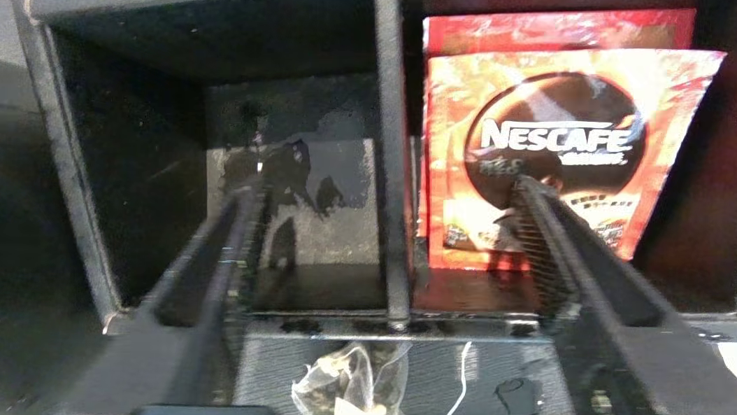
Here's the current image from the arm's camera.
Input: What distance is pixel (285, 383) from the camera at? Use metres. A rough figure will do.
Output: 0.17
Input: Quick check: how far is pixel (274, 153) from pixel (61, 100)? Use metres. A rough figure will do.
Output: 0.07
Input: I'm wondering how far pixel (480, 385) is from pixel (285, 383). Use metres. A rough figure will do.
Output: 0.07
Input: I want to know how far pixel (307, 248) is from pixel (428, 368). Use metres. A rough figure will do.
Output: 0.06
Input: Can you tell how far pixel (274, 153) is from the camera? Use metres. A rough figure will do.
Output: 0.18
Input: how far away is pixel (307, 248) from the camera in this shot
Use metres. A rough figure will do.
Output: 0.18
Input: Say whether pixel (428, 368) is located less than 0.1 m from the camera that shot this. Reply YES or NO.
Output: NO
Input: Find which of pixel (61, 100) and pixel (309, 353) lies farther from the camera.
Output: pixel (309, 353)
